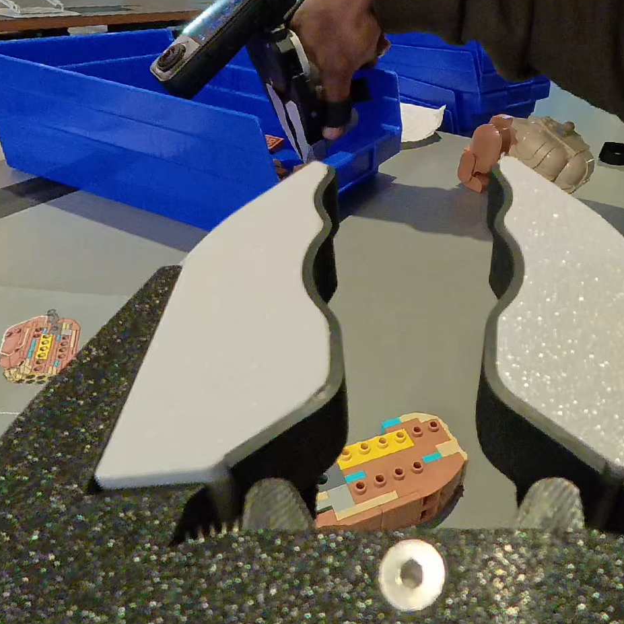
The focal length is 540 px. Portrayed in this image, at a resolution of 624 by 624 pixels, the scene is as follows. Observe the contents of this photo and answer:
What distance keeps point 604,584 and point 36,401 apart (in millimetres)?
71

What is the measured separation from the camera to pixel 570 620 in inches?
1.95

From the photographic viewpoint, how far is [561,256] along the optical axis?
87 mm

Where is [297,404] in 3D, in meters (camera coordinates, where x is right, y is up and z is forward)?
(-0.001, -0.011, 0.075)

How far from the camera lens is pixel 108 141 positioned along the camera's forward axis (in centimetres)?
41.9

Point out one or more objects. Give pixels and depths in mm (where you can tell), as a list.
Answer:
- black ring [618,152]
- grey table [399,231]: 432 mm
- blue bin [106,112]: 400 mm

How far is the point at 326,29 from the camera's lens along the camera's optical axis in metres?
0.397

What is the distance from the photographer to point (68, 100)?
0.414m

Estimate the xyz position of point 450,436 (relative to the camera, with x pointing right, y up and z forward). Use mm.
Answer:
(61, -51, 240)

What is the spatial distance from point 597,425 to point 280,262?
0.183 feet

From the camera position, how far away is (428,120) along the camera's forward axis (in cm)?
61.8

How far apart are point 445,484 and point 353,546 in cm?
17.7

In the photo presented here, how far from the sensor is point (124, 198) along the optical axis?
0.451 m

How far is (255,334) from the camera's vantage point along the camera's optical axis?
0.279 ft

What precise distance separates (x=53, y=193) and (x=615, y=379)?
483 mm
